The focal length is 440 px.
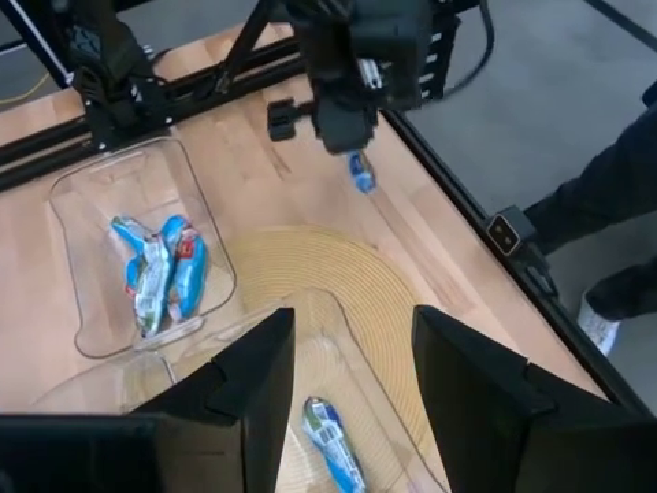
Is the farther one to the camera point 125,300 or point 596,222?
point 596,222

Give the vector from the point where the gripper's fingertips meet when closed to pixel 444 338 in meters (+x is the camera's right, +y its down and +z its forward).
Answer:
(0.015, -0.002, -0.024)

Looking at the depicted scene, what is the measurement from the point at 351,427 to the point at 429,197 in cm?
32.1

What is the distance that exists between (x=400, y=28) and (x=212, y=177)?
1.190ft

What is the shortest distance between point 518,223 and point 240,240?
350 mm

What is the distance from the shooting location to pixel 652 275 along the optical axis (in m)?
1.13

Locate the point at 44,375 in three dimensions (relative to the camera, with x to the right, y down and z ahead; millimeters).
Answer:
(-341, 155, 516)

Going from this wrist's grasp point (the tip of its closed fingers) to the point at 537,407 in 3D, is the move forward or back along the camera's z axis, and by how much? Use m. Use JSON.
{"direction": "back", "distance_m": 0.049}

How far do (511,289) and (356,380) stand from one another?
221 mm

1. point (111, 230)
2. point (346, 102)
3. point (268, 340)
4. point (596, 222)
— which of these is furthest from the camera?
point (596, 222)

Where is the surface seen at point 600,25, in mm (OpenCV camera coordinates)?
(1179, -961, 1947)

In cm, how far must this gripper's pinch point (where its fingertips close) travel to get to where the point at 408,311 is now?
43.9

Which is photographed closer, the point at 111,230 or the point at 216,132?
the point at 111,230

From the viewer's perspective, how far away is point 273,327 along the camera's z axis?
9.0cm

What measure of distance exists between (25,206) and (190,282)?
31.8 cm

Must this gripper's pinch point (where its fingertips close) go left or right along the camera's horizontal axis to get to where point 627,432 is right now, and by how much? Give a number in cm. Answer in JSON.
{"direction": "right", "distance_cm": 2.2}

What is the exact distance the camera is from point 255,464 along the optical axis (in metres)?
0.06

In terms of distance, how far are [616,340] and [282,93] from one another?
122.4 cm

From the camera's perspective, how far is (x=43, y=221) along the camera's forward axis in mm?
629

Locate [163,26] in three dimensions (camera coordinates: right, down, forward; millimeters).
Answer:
(-806, -1072, 2132)

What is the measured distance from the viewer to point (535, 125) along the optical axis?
1677 mm

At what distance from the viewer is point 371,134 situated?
1.585ft

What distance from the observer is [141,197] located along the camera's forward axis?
64.1cm

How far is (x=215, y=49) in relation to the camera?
31.14 inches

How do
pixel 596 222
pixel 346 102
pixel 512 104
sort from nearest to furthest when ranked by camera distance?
pixel 346 102, pixel 596 222, pixel 512 104

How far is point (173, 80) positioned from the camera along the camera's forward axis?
756 millimetres

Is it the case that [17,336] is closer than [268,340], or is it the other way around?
[268,340]
